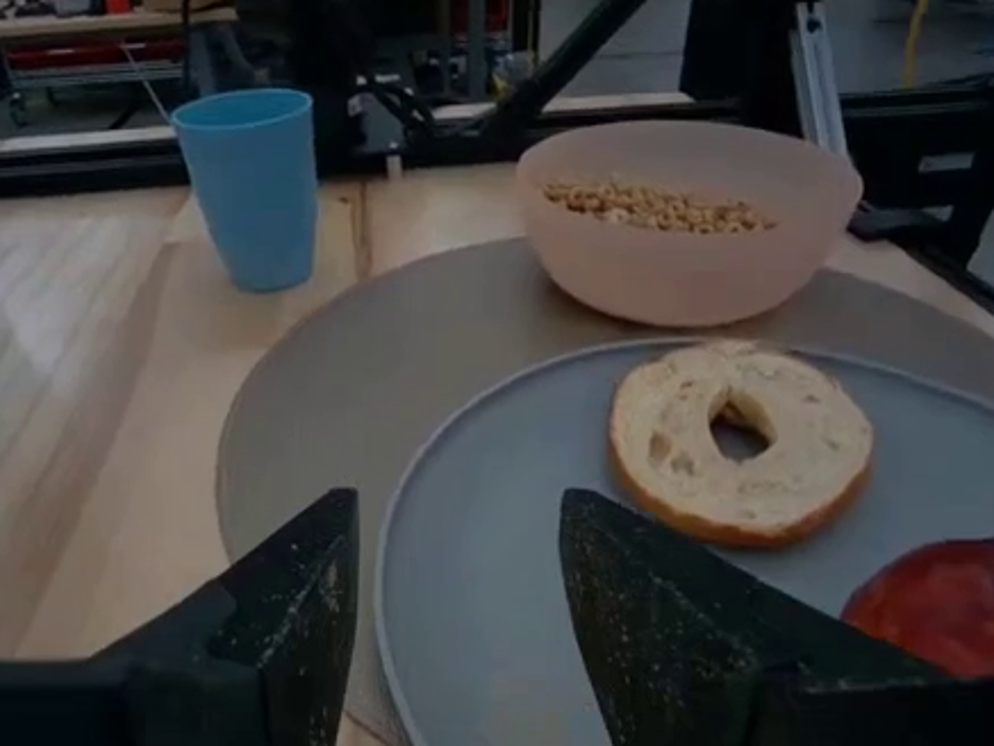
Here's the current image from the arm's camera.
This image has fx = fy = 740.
<question>Is the plate at pixel (537, 553) on the gripper's right or left side?</question>
<answer>Right.</answer>
<question>How far in front of the tool tip does the plate at pixel (537, 553) sit along the gripper's axis, ignoring sideways offset? Report lengths in metres.</question>
<answer>Roughly 0.129 m.</answer>
